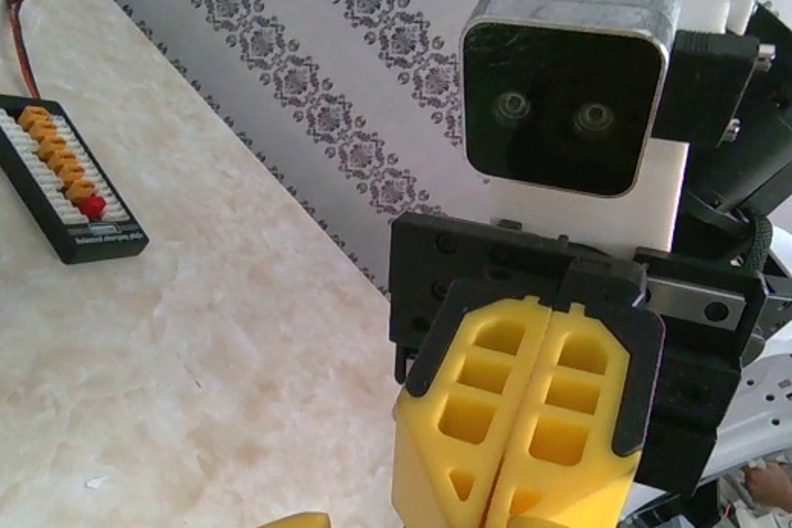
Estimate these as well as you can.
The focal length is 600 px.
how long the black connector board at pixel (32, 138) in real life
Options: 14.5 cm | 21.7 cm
14.5 cm
